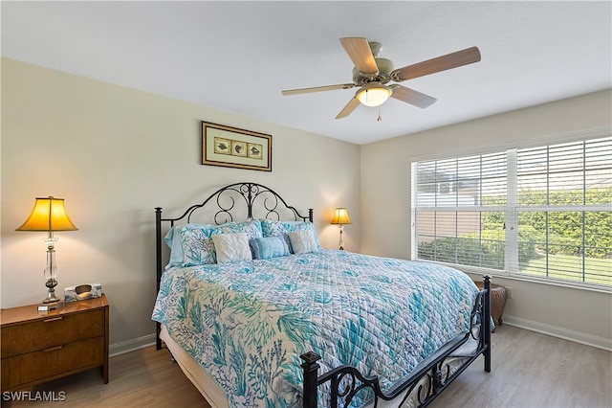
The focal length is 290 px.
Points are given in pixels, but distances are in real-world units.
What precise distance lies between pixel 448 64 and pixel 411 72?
8.3 inches

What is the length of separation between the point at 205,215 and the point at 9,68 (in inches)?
74.2

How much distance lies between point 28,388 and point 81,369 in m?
0.40

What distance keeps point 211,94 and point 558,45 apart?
280 centimetres

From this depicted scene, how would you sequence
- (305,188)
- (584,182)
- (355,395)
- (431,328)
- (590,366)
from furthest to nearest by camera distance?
(305,188) → (584,182) → (590,366) → (431,328) → (355,395)

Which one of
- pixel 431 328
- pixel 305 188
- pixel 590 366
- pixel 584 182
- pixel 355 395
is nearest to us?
pixel 355 395

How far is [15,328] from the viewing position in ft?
6.06

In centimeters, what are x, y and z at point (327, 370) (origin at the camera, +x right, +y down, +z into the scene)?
(9, 70, 123)

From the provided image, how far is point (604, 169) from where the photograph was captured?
2.80m

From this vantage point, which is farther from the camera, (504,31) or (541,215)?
(541,215)

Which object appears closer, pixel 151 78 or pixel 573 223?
pixel 151 78

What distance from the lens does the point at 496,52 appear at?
2088 mm

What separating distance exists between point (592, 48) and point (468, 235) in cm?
227

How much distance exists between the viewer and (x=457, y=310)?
2055 mm

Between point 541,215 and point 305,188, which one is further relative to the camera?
point 305,188

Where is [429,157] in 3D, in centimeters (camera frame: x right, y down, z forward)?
(172, -64, 404)

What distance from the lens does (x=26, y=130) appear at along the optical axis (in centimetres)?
225

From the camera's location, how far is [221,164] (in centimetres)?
328

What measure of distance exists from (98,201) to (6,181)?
58 centimetres

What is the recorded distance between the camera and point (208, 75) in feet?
8.07

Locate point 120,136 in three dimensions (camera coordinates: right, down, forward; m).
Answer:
(-1.70, -0.62, 2.66)

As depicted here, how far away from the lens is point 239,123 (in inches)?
135

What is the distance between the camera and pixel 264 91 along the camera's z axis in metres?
2.77
